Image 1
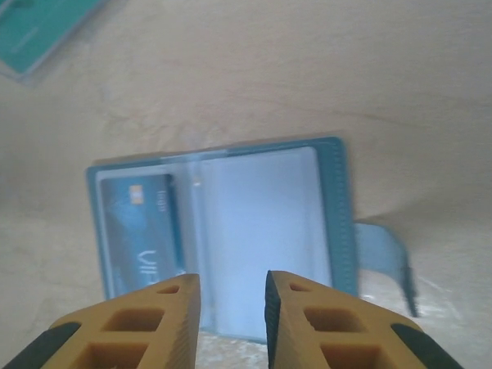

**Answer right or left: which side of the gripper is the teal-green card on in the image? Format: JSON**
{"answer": "left"}

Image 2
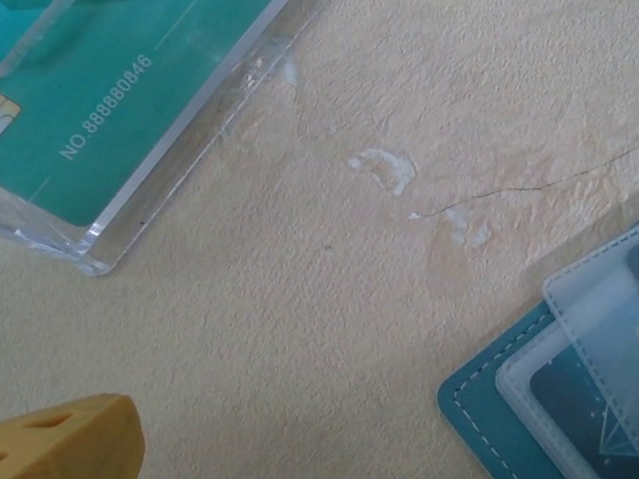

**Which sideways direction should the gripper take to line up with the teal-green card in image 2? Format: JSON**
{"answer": "left"}

